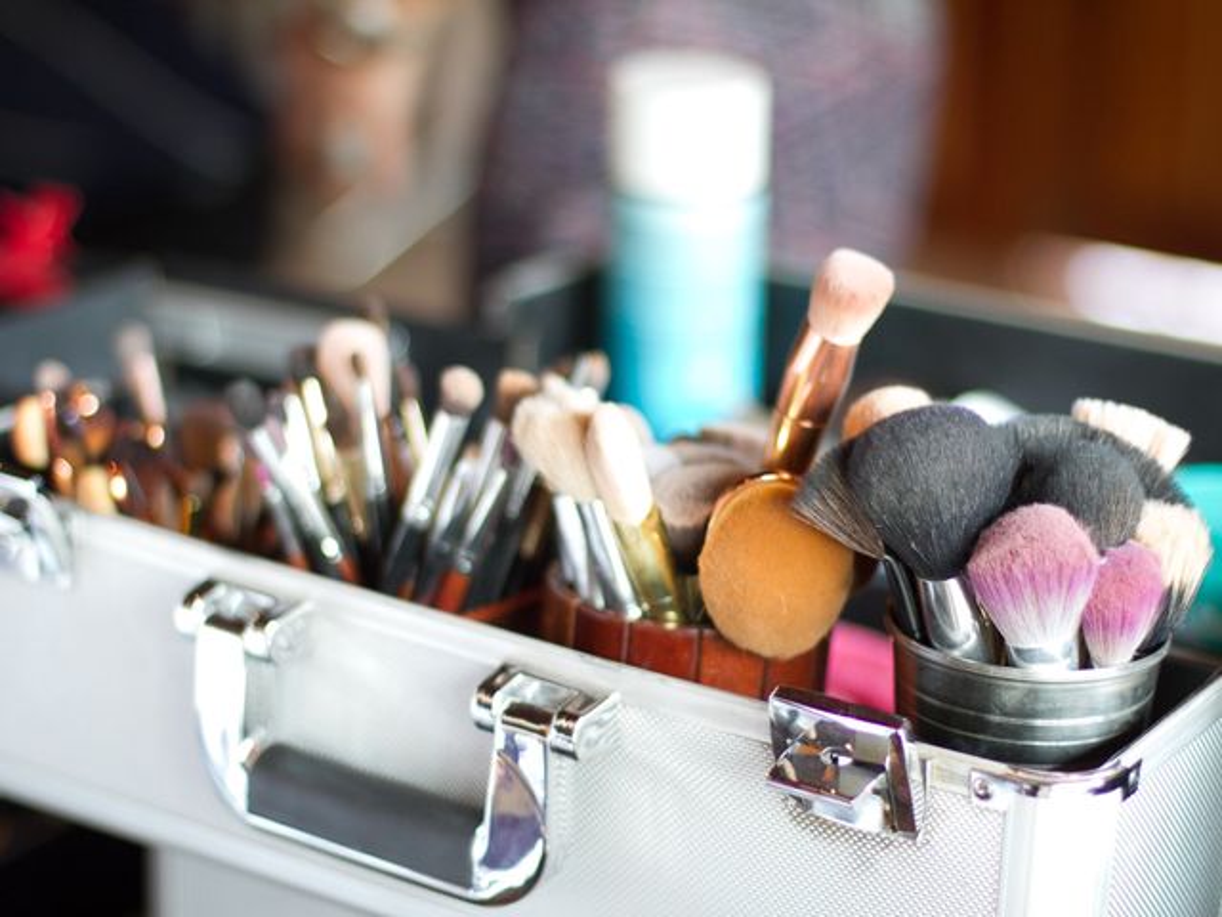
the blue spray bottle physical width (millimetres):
63
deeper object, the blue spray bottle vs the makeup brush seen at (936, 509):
blue spray bottle
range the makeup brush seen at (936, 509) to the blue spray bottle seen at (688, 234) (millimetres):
414
